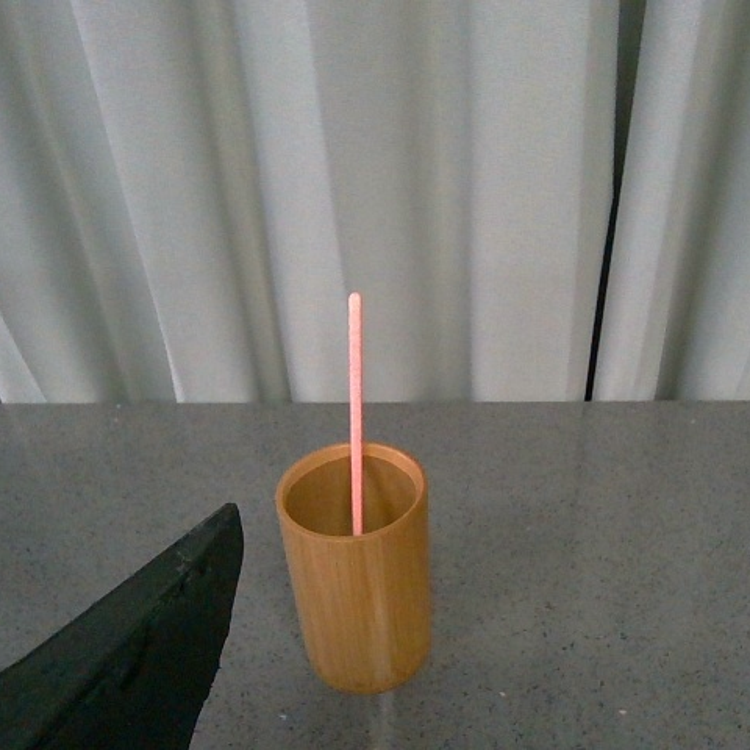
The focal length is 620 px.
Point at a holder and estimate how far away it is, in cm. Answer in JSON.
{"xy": [357, 571], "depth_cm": 31.0}
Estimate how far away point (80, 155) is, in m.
0.584
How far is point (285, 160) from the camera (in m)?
0.526
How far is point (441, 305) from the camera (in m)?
0.642
